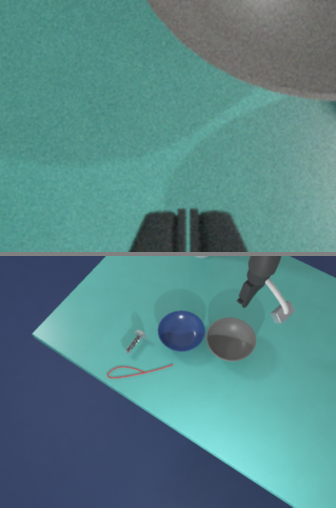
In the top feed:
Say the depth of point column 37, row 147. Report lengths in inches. 12.7in from the camera.
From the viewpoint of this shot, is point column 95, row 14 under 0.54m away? yes
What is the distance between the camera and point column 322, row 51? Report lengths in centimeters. Roughly 23.2cm from the viewpoint.
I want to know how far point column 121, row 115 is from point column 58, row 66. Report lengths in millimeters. roughly 40mm
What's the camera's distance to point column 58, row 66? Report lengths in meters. Somewhere near 0.286m.
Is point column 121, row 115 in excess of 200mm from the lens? yes
